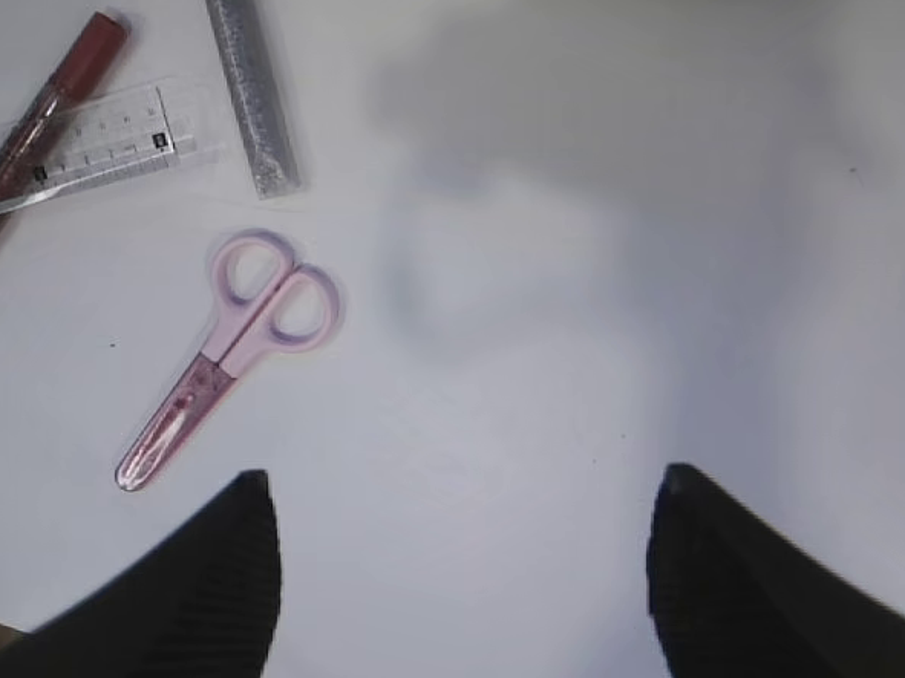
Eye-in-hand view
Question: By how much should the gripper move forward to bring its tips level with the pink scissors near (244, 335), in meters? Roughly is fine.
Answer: 0.17 m

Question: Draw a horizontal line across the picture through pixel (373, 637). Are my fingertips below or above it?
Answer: above

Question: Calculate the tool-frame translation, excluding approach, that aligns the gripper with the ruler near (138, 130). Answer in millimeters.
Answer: left: 116 mm and up: 24 mm

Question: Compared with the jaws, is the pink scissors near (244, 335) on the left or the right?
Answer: left

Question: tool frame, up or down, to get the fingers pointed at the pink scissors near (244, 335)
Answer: down

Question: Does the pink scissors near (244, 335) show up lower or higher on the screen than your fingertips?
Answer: higher

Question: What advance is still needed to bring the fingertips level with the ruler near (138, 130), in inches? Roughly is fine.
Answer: 8 in

